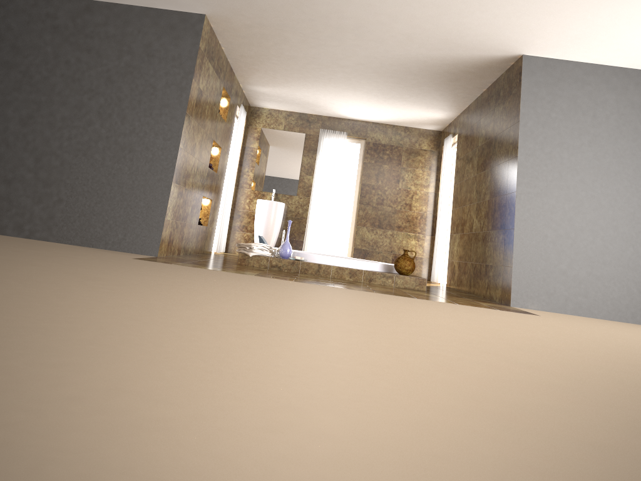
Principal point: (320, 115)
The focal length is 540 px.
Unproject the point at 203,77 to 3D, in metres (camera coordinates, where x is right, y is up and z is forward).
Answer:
(-1.29, 0.42, 5.97)

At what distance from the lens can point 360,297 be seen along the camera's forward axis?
12.3 feet

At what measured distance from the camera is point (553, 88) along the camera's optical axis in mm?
5525

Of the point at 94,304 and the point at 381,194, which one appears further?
the point at 381,194

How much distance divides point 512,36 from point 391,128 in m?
4.28

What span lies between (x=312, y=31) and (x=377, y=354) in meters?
4.42

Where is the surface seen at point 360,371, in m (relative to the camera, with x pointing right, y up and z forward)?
(0.11, -0.67, 1.42)

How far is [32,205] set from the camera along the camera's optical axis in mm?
5236

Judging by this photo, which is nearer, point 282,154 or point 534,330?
point 534,330

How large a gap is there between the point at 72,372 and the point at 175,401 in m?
0.24

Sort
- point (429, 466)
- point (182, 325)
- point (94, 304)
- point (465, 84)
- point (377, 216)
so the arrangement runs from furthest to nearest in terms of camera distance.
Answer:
point (377, 216) → point (465, 84) → point (94, 304) → point (182, 325) → point (429, 466)

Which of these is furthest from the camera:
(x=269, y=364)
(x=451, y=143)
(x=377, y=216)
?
(x=377, y=216)

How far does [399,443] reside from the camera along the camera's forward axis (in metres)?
0.90

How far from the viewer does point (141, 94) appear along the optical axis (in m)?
5.50

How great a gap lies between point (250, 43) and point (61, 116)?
2197 mm

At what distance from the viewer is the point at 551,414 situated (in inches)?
48.6

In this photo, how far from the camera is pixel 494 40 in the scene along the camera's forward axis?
5.36 m

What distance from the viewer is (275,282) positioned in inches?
157

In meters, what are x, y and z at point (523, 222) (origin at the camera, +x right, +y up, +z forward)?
(1.95, -1.03, 5.21)

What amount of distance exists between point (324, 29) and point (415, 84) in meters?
1.88

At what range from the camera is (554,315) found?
184 inches

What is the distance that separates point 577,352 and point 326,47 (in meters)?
4.32

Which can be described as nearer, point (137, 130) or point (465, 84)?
point (137, 130)
